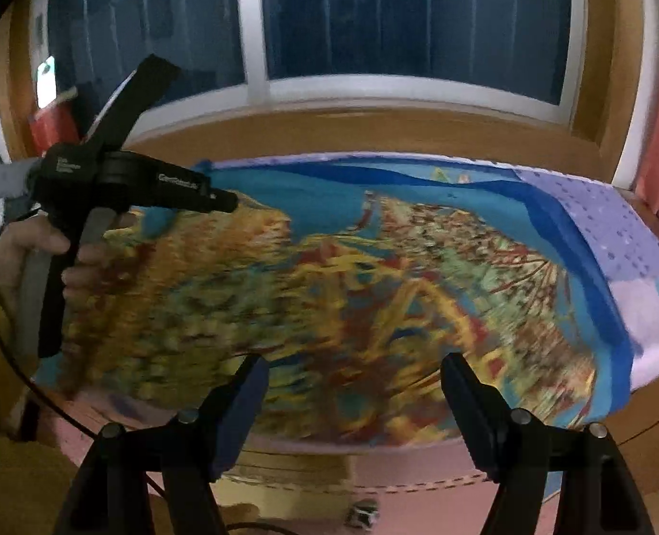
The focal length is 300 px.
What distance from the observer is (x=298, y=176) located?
0.431m

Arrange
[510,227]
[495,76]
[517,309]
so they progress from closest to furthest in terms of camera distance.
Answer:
1. [517,309]
2. [510,227]
3. [495,76]

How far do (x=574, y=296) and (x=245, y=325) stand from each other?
1.095ft

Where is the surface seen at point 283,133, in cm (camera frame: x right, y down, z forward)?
(-8.4, -23.9, 48.0)

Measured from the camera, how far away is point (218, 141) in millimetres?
494

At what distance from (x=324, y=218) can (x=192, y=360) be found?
0.218 metres

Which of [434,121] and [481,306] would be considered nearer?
[481,306]

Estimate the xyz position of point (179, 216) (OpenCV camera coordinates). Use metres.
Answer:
(-0.216, -0.075, 0.378)

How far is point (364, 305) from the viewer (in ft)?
0.844

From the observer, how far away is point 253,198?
0.392 m

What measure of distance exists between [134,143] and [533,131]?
34.23 inches

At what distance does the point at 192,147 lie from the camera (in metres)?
0.501

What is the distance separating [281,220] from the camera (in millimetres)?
352

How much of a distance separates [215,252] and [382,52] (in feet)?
1.576

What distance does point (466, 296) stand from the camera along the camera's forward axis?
248 mm

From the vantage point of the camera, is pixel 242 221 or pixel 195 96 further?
pixel 195 96

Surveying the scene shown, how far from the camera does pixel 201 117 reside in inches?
21.92

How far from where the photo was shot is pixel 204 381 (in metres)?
0.217

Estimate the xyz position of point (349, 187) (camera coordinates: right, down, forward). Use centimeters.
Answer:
(2.7, -11.2, 39.8)

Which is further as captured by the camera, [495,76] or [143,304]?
[495,76]

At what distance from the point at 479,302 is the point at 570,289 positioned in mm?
120

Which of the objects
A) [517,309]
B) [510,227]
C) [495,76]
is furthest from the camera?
[495,76]

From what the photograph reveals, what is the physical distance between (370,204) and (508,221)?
18.1 cm
